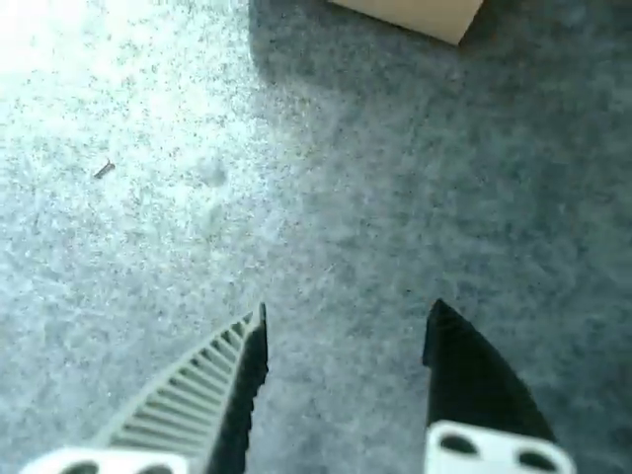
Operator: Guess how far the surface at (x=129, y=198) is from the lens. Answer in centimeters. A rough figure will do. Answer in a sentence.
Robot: In this image, the depth of the surface at (x=129, y=198) is roughly 17 centimetres.
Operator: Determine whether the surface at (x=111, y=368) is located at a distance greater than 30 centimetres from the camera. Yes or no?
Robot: No.
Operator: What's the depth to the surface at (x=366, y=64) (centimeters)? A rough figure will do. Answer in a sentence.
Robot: Judging by eye, the surface at (x=366, y=64) is 15 centimetres from the camera.
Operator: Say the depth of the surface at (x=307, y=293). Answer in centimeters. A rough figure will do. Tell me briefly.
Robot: The surface at (x=307, y=293) sits 15 centimetres from the camera.
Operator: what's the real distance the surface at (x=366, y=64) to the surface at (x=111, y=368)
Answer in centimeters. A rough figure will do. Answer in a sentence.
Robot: Measured in 3D, the distance from the surface at (x=366, y=64) to the surface at (x=111, y=368) is 14 centimetres.
